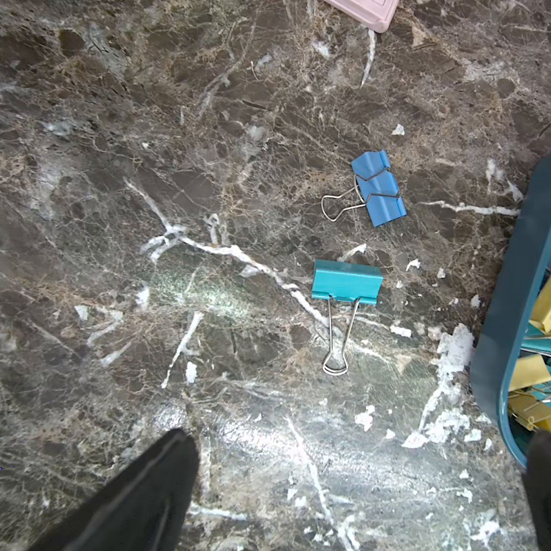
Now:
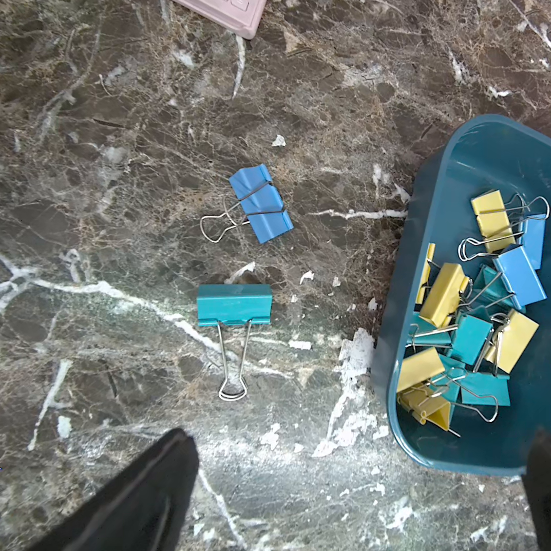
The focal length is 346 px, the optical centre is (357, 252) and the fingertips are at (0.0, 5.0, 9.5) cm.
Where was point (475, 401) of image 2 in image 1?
out of view
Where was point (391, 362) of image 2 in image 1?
[501, 360]
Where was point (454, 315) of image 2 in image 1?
out of view
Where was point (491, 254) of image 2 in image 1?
out of view
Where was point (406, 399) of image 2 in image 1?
[510, 403]
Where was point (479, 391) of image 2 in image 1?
out of view
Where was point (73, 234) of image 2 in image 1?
[216, 201]
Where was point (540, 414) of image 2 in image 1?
out of view
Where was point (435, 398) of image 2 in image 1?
[544, 406]
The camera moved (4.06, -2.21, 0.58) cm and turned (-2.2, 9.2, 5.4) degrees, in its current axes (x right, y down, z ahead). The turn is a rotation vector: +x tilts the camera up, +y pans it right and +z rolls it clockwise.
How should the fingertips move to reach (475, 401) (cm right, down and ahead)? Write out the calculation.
In image 1: out of view, so can't triangulate
Estimated depth ≈ 30.5 cm
Right of the camera ≈ 10.5 cm
Down from the camera ≈ 12.3 cm
From the fingertips = (right, down, depth) - fingertips = (10.5, 12.3, 30.5) - (0.0, 5.0, 9.5) = (10.5, 7.3, 21.0) cm
Would the fingertips close on that exact spot? no
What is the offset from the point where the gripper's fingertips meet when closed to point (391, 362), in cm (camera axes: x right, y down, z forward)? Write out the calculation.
In image 1: (501, 360)
Lens distortion: small
Without the rotation = (501, 360) rotated by (2.2, -9.2, -5.4) degrees = (447, 330)
Shift in x = 447 - 391 = 56 px
Pixels from centre = 447 - 357 = 90 px
Depth = (focal length · move right - pixels from centre · move ahead) / shift = (346 · 4.06 - 90 · 0.58) / 56 = (1404.76 - 52.2) / 56 = 1352.56 / 56 = 24.2 cm
Right of the camera ≈ 2.3 cm
Down from the camera ≈ 7.1 cm
From the fingertips = (right, down, depth) - fingertips = (2.3, 7.1, 24.2) - (0.0, 5.0, 9.5) = (2.3, 2.1, 14.7) cm
Would the fingertips close on that exact spot? no
